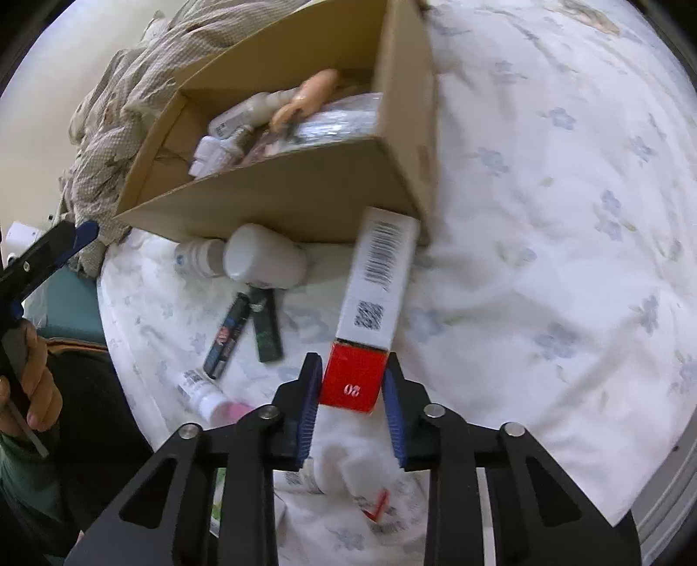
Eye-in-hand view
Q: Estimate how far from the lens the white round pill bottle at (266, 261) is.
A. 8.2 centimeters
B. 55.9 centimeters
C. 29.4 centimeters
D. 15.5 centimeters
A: D. 15.5 centimeters
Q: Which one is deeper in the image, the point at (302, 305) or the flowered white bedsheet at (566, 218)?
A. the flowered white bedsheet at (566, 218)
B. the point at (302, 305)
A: B. the point at (302, 305)
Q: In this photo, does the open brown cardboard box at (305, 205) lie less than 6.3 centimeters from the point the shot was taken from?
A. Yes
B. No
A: B. No
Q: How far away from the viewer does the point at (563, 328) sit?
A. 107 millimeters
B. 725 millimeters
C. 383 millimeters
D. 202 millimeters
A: A. 107 millimeters
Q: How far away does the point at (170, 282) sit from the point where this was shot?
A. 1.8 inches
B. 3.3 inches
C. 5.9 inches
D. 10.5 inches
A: D. 10.5 inches
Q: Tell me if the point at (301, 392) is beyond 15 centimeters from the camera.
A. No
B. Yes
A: A. No
